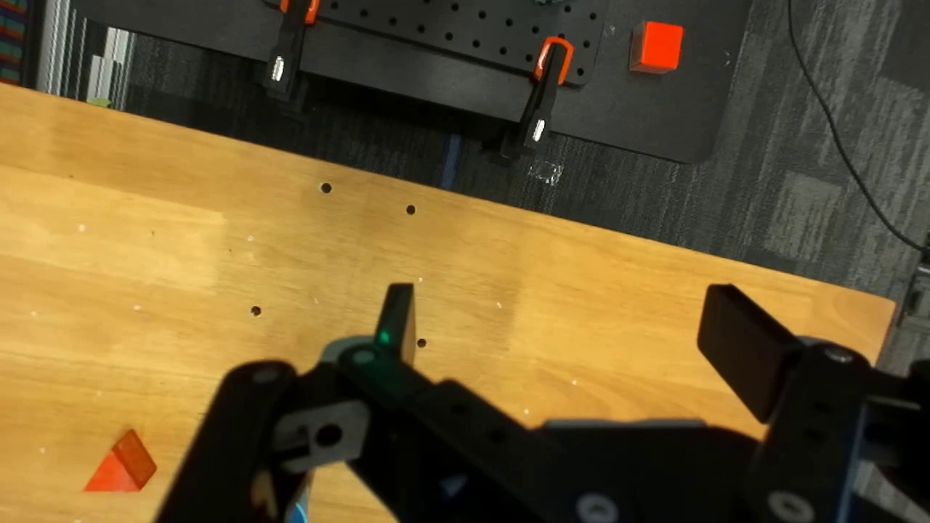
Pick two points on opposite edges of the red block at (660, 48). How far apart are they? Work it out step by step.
Actual size ≈ 4.7 cm
Endpoints: (631, 44), (681, 52)
Size in the image = sqrt((681 - 631)^2 + (52 - 44)^2) = 51 px
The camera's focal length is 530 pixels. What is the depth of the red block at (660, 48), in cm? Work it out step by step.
Depth = focal length * actual size / size in the image = 530 * 4.7 / 51 = 48.8 cm
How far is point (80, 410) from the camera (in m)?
0.496
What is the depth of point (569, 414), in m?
0.561
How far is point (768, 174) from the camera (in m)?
1.392
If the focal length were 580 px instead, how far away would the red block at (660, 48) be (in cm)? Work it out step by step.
Depth = focal length * actual size / size in the image = 580 * 4.7 / 51 = 53.5 cm
